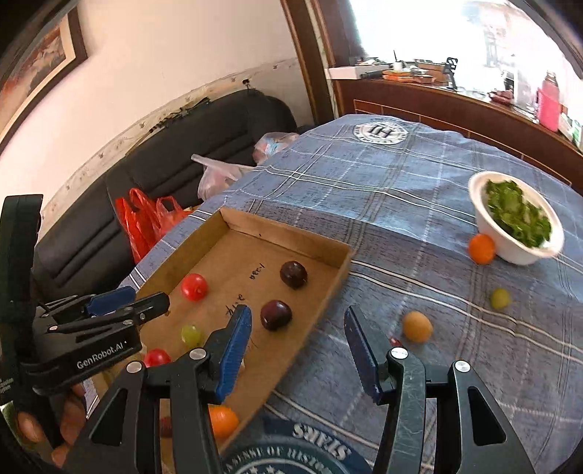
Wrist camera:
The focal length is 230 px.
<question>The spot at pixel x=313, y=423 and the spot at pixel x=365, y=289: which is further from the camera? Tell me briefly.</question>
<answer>the spot at pixel x=365, y=289</answer>
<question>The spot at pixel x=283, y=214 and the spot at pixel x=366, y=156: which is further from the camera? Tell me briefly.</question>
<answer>the spot at pixel x=366, y=156</answer>
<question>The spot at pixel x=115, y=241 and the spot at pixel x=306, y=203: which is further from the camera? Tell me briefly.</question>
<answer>the spot at pixel x=115, y=241</answer>
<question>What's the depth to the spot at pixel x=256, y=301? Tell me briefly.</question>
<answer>I'd say 23.0 cm.</answer>
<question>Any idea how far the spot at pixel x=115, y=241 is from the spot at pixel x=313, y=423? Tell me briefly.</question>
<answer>About 116.4 cm.</answer>
